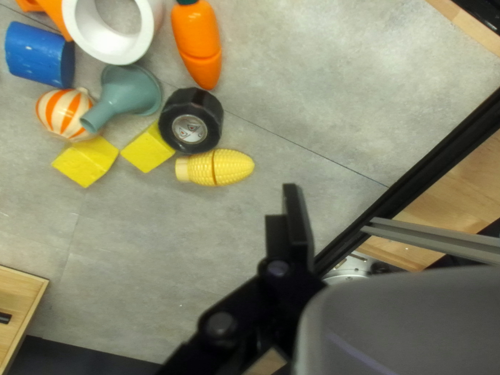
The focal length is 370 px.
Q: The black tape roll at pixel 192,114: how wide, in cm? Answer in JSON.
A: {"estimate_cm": 5.4}
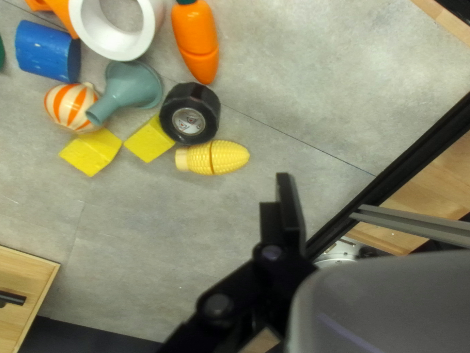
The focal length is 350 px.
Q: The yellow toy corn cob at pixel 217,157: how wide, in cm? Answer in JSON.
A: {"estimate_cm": 3.7}
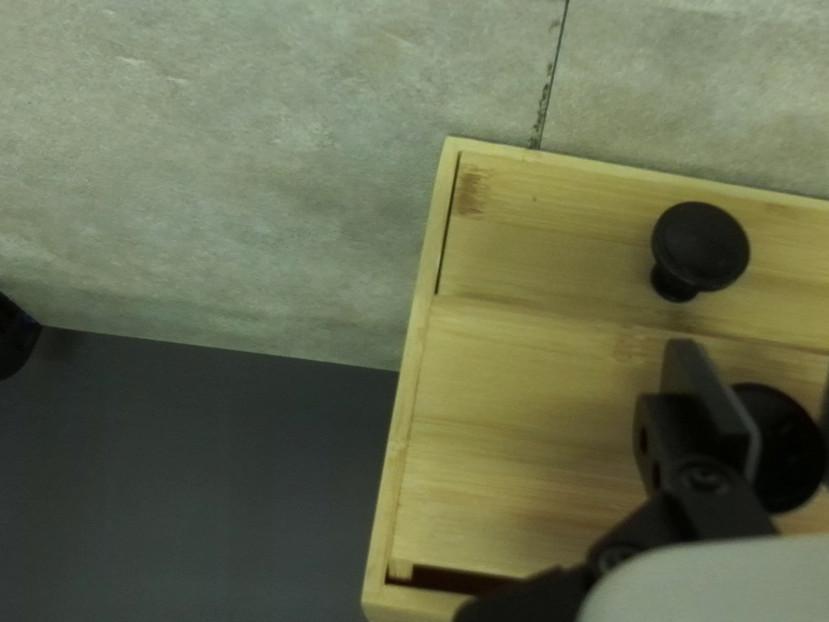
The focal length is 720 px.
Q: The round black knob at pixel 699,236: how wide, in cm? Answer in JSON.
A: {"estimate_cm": 2.8}
